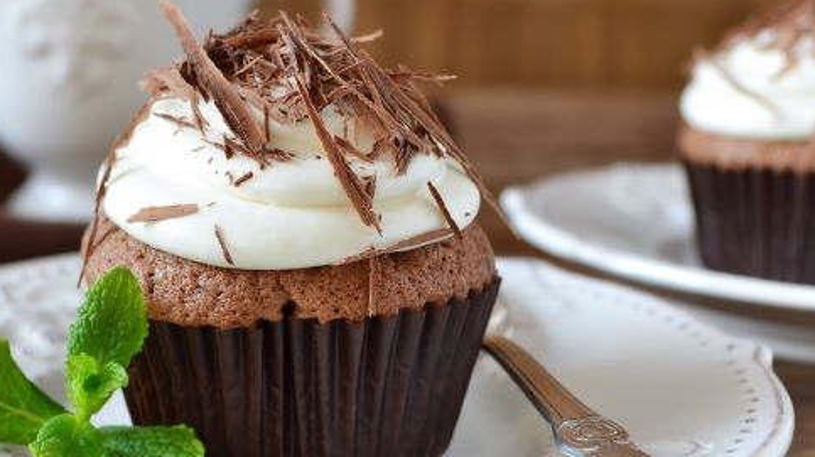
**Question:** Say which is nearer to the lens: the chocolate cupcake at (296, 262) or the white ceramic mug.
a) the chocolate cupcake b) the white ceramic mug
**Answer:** a) the chocolate cupcake

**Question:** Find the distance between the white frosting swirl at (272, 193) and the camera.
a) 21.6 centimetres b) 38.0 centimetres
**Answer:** b) 38.0 centimetres

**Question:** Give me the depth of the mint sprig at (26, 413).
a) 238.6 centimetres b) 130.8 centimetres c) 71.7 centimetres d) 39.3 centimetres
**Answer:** d) 39.3 centimetres

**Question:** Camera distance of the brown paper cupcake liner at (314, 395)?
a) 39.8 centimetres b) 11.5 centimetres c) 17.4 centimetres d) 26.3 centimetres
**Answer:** a) 39.8 centimetres

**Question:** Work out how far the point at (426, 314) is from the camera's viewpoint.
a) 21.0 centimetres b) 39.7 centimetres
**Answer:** b) 39.7 centimetres

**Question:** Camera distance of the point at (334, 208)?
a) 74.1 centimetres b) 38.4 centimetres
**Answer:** b) 38.4 centimetres

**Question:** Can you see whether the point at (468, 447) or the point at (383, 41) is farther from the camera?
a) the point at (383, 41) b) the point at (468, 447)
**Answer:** a) the point at (383, 41)

